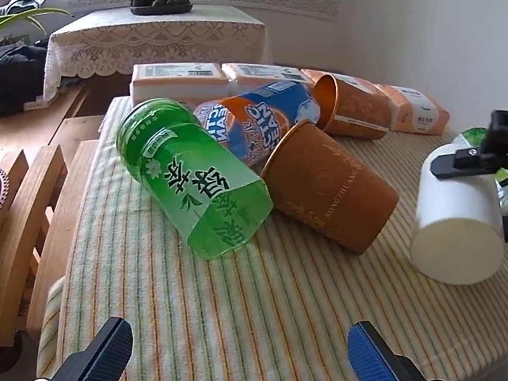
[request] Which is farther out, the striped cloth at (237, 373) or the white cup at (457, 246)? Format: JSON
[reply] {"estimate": "white cup"}
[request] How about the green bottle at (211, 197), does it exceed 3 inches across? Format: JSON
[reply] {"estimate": false}
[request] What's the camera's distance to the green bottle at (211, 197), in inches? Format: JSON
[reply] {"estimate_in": 6.6}
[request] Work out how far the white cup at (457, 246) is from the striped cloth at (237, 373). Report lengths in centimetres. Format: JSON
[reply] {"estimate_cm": 16.7}
